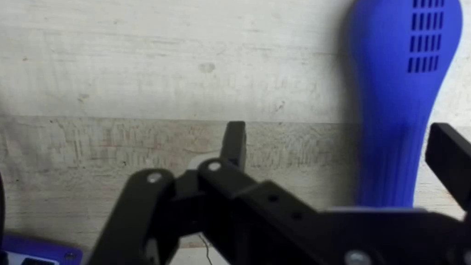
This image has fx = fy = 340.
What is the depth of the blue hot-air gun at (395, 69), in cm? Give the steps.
Real span: about 4.6 cm
Edge pixels: (355, 69), (447, 69)
Span in pixels = 447 - 355 = 92 px
Distance = focal length * real span / span in pixels = 340 * 4.6 / 92 = 17.0 cm
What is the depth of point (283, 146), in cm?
20.9
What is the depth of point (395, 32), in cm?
16.0
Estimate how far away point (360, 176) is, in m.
0.204
